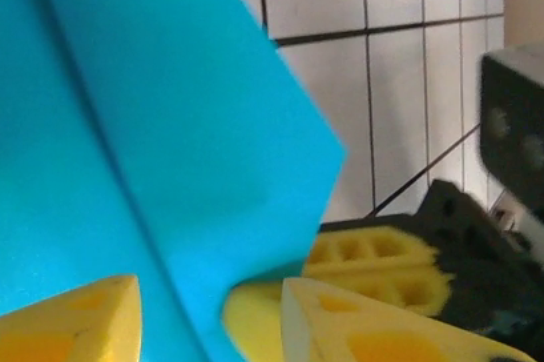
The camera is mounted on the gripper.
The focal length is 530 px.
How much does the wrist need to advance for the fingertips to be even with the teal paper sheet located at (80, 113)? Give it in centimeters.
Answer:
About 5.2 cm
